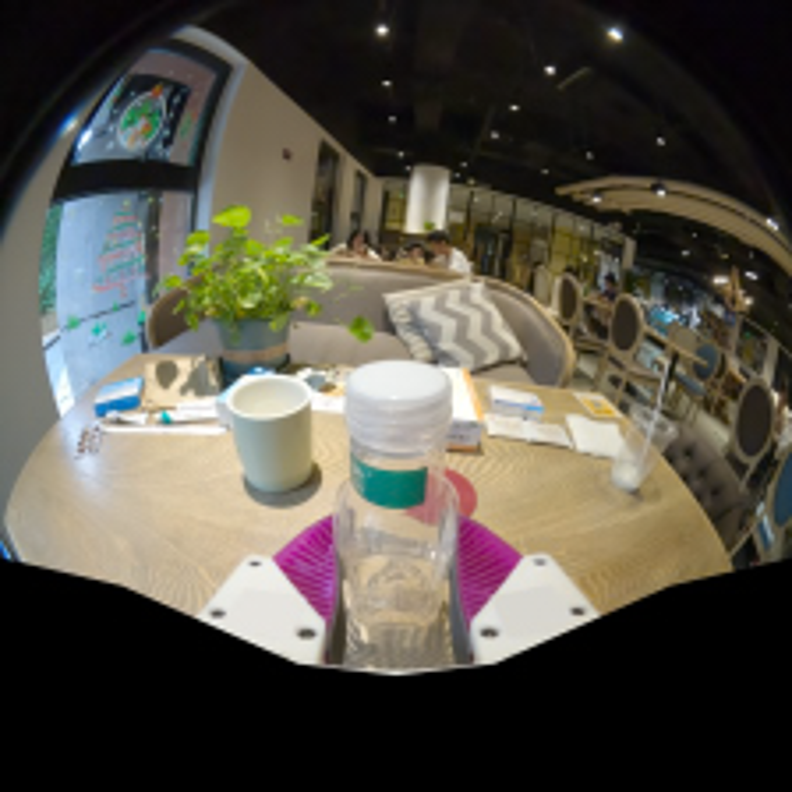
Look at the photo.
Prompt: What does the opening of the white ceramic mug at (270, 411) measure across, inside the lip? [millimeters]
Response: 79

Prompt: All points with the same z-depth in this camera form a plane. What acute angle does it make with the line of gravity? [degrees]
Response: 29

